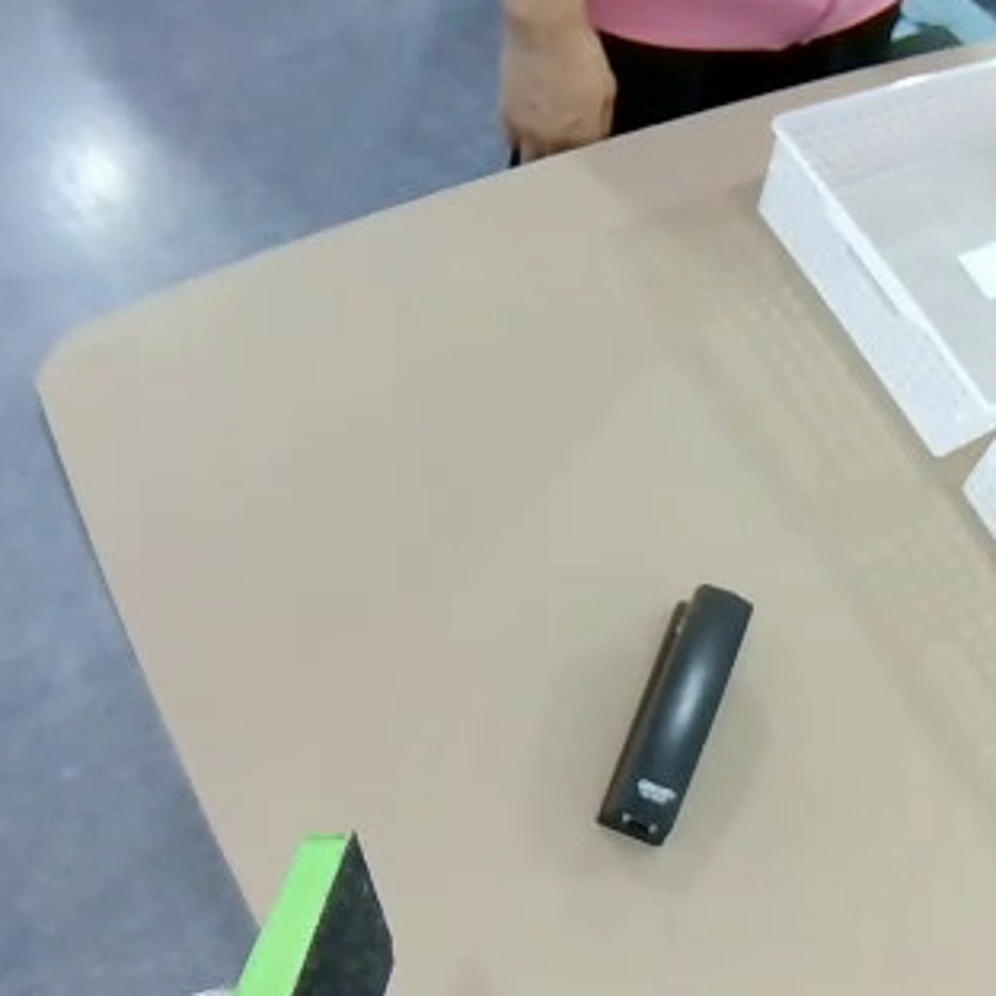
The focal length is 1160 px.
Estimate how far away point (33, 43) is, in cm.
182.2
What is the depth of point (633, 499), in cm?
59.9
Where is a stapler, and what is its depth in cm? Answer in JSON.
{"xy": [671, 716], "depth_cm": 51.1}
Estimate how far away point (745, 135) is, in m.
0.723
